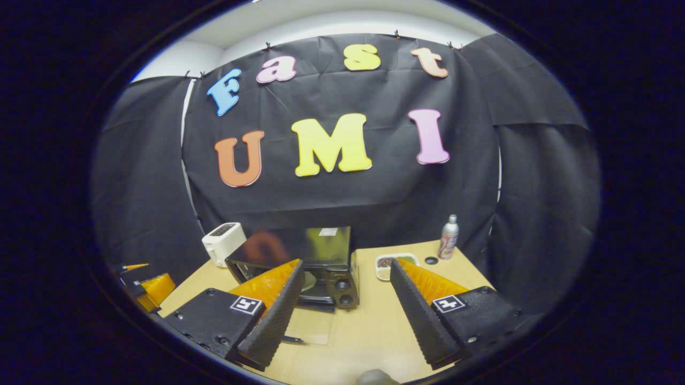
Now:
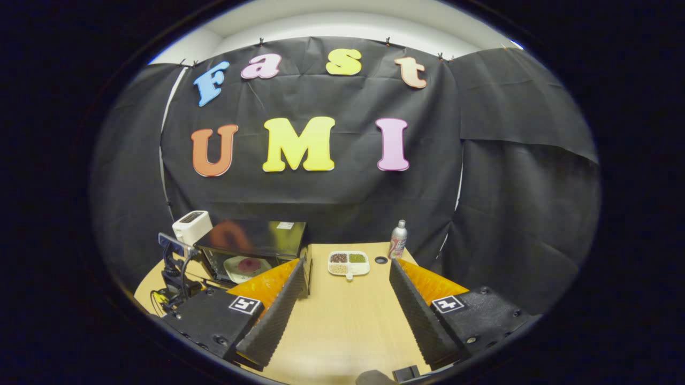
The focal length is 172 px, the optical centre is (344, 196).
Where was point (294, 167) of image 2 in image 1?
[329, 168]
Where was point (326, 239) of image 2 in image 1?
[371, 243]
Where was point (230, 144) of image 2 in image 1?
[258, 151]
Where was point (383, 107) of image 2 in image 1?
[412, 99]
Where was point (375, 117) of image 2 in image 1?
[406, 110]
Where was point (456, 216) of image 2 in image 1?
[499, 206]
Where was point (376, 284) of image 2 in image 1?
hidden
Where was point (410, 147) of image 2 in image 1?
[447, 137]
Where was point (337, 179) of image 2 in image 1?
[376, 178]
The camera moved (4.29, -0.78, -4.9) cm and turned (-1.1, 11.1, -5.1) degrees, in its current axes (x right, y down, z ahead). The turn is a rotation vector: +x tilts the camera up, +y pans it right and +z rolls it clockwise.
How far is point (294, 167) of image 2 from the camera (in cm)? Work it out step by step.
In image 1: (329, 168)
Lens distortion: small
Corrected for the turn = (329, 168) rotated by (1.1, -11.1, 5.1) degrees = (297, 161)
Shift in y = 161 − 167 = -6 px, too small to triangulate
Depth by eye ≈ 76.7 cm
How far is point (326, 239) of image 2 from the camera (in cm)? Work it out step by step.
In image 1: (371, 243)
Lens distortion: too large to triangulate
Depth by eye ≈ 86.9 cm
